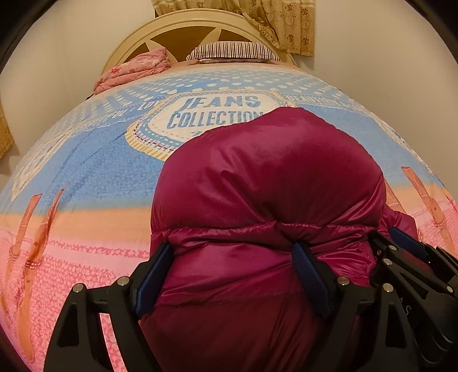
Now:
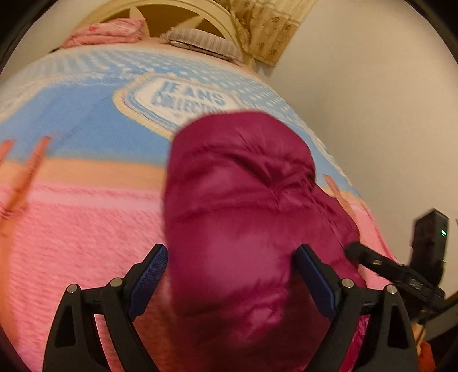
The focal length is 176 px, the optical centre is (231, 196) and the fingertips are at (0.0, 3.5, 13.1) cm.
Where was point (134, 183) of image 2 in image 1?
[129, 234]
